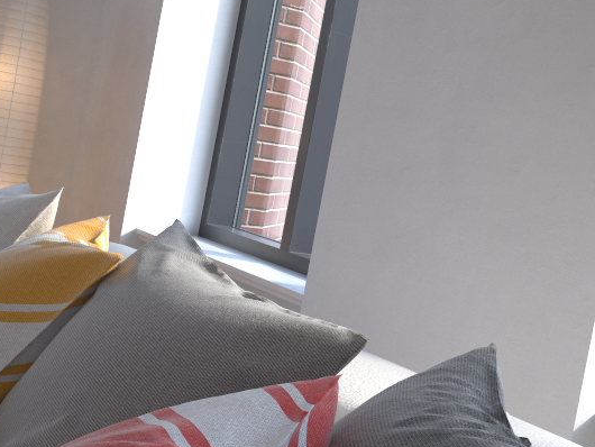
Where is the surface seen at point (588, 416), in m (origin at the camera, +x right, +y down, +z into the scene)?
(0.59, 0.39, 2.04)

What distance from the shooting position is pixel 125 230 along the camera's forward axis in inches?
154

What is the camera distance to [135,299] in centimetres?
129

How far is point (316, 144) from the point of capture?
11.6ft

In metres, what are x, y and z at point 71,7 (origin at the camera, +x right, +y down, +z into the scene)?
(-1.02, -0.97, 4.42)

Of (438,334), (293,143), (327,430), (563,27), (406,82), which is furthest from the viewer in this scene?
(293,143)

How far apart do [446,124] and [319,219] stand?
1.79ft

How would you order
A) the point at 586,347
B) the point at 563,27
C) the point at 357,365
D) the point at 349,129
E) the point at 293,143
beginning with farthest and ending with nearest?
the point at 293,143 → the point at 349,129 → the point at 563,27 → the point at 586,347 → the point at 357,365

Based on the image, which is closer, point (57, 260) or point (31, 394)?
point (31, 394)

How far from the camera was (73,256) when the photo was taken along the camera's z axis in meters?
1.44

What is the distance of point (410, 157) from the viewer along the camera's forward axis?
2525 mm

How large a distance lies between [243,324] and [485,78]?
1342 mm

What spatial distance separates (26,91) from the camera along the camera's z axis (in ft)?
13.2

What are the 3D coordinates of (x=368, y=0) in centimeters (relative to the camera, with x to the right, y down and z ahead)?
(20, -62, 275)

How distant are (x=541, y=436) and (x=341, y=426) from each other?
1.34 ft

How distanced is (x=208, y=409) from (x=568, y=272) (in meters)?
1.43

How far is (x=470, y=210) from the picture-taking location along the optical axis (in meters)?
2.32

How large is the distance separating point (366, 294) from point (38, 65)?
2.08 m

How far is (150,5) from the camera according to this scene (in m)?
3.95

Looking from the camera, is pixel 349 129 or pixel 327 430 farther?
pixel 349 129

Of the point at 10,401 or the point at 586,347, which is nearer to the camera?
the point at 10,401

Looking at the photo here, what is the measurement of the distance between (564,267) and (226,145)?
85.7 inches

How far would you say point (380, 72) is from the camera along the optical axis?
8.75ft
